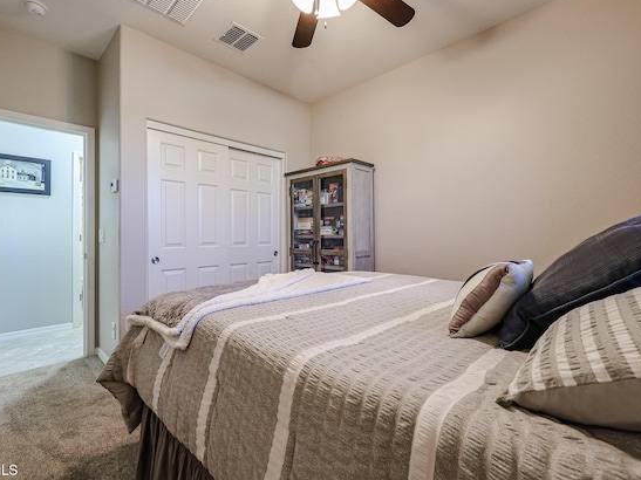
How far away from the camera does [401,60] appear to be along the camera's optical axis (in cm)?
304

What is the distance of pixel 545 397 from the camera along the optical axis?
1.67 ft

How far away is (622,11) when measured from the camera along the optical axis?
83.0 inches

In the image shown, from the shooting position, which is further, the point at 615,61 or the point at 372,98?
the point at 372,98

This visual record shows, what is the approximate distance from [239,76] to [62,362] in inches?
123

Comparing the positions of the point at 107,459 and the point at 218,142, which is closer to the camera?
the point at 107,459

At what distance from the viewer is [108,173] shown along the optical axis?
2.63m

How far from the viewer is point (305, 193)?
11.7 feet

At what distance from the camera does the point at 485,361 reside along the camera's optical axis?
76 centimetres

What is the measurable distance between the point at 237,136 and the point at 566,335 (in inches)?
125

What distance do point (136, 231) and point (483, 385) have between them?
2602 mm

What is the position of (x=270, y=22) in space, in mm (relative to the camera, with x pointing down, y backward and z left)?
(-1696, -2467, 400)

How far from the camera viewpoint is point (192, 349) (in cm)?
103

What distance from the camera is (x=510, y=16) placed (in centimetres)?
249

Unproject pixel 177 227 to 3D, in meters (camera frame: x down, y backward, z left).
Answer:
(-0.11, -2.76, 1.28)

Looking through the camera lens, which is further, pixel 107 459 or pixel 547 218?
pixel 547 218

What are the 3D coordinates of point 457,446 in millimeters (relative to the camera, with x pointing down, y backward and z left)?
(320, -493, -210)

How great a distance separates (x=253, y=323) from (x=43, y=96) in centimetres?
299

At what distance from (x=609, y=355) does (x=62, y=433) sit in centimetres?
236

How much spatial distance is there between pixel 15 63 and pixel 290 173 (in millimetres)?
2469

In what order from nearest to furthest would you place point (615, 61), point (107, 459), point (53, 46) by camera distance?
point (107, 459) < point (615, 61) < point (53, 46)

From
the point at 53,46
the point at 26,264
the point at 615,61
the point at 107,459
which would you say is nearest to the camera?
the point at 107,459

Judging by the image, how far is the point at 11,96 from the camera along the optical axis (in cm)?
239
